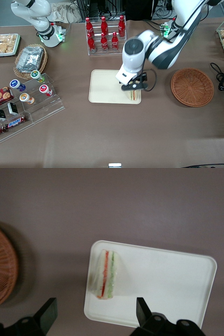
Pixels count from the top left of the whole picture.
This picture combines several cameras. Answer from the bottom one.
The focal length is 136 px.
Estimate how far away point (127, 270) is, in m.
0.43
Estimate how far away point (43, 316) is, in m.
0.12
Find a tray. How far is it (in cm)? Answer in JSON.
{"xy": [164, 283], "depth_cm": 42.5}
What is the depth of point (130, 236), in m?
0.42
